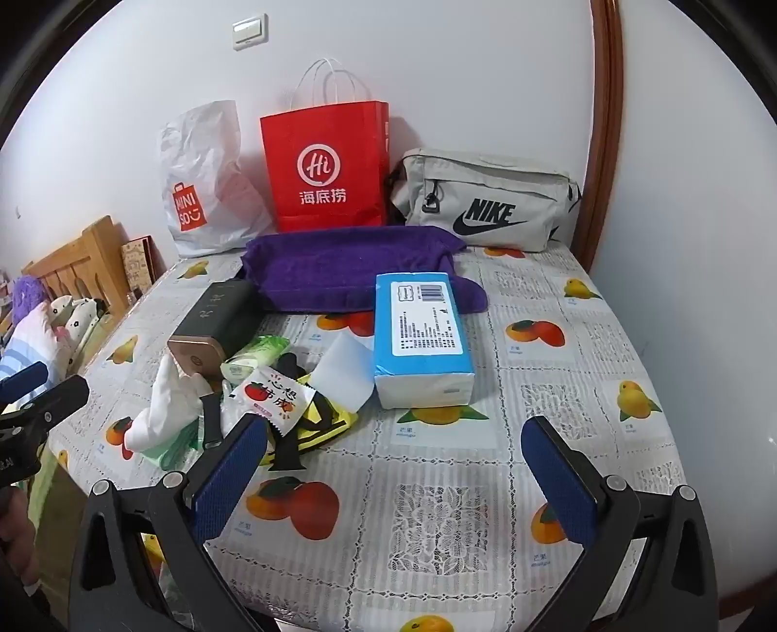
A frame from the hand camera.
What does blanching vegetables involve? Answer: Briefly boiling, then chilling them
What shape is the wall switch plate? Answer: Rectangular
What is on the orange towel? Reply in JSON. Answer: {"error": "no orange towel is visible", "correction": "the towel is purple"}
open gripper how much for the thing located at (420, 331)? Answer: Around 0.087 meters across.
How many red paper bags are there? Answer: Just one
